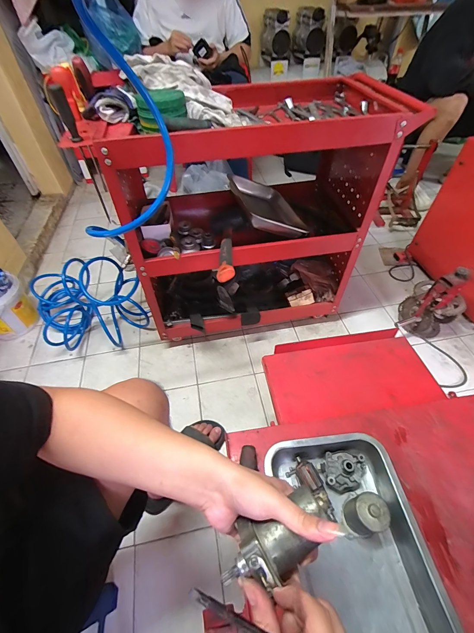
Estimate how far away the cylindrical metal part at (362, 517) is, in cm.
43.9
